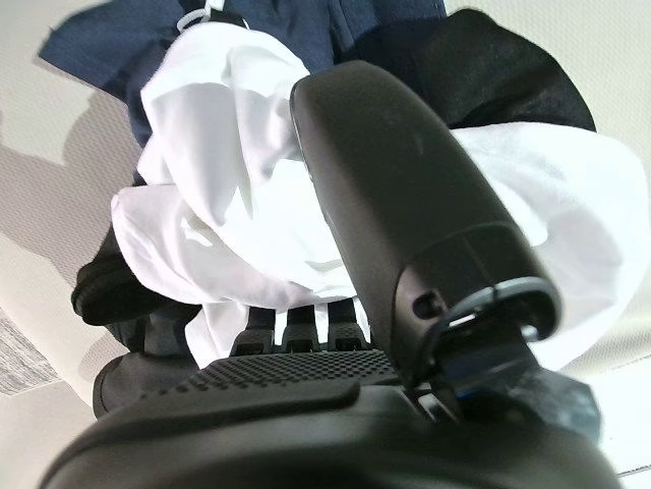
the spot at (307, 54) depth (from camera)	201 millimeters
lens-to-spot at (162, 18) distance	202 millimeters
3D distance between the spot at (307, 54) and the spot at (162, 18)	98 millimeters
